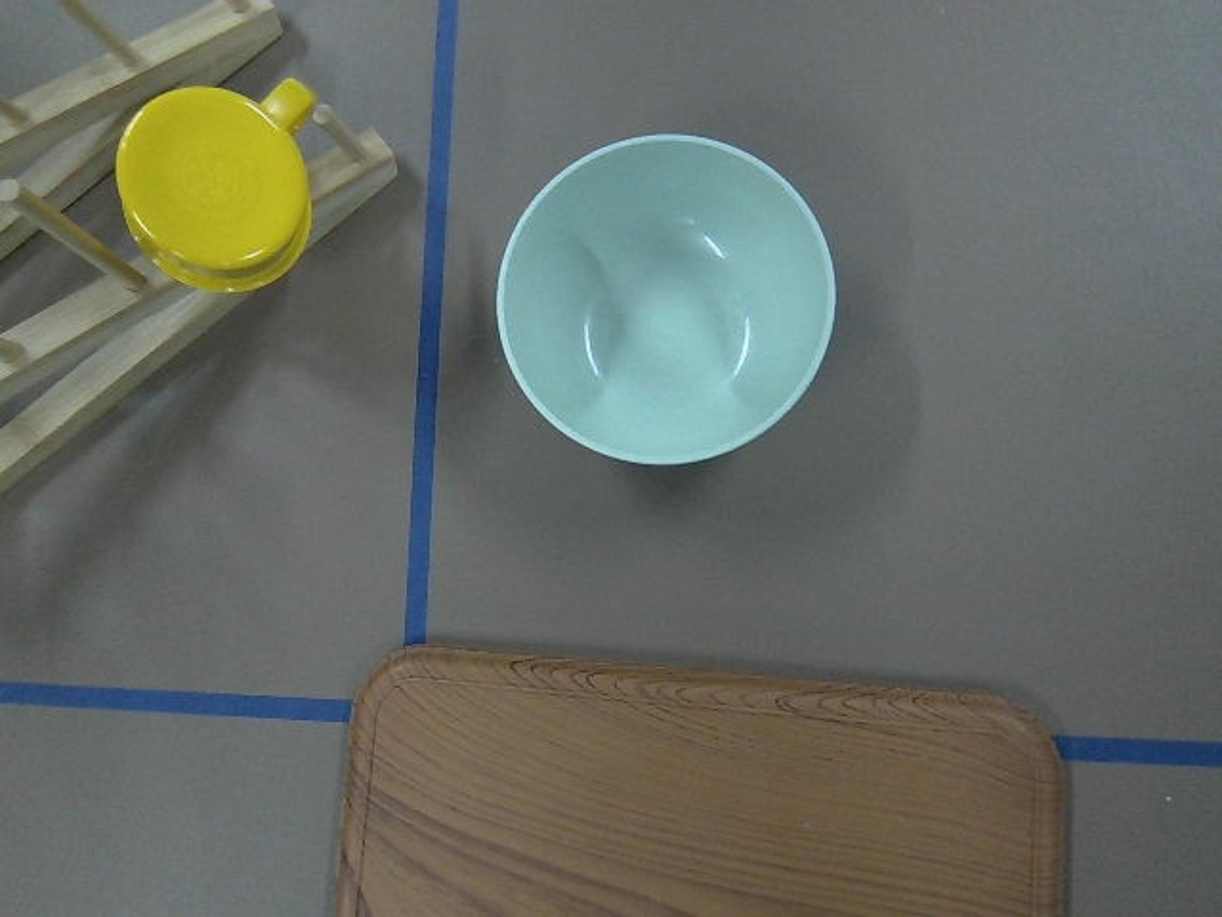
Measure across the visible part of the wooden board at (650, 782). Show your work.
True span ≈ 29.9 cm
Edges: (350, 782), (1060, 782)
Span in the image = 1060 − 350 = 710 px
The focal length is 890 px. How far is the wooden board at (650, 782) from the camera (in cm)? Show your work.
Distance from the camera = focal length × true span ÷ span in the image = 890 × 29.9 ÷ 710 = 37.5 cm
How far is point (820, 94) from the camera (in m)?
0.419
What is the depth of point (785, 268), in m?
0.372
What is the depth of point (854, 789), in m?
0.366
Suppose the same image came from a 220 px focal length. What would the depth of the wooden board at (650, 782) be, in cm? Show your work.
Distance from the camera = focal length × true span ÷ span in the image = 220 × 29.9 ÷ 710 = 9.3 cm
